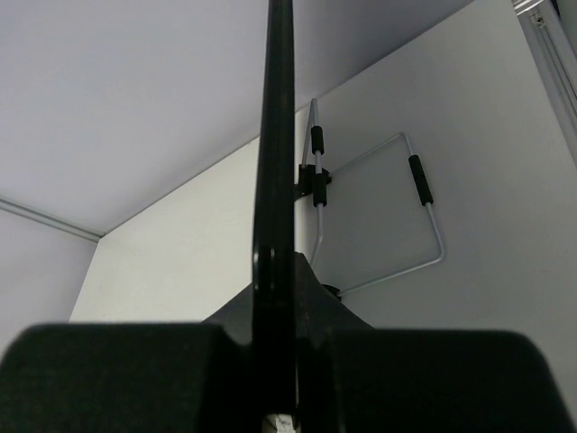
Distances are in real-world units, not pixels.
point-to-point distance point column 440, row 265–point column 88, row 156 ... 737 mm
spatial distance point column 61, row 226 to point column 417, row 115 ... 1050 mm
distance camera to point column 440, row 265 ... 282 mm
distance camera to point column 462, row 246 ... 276 mm
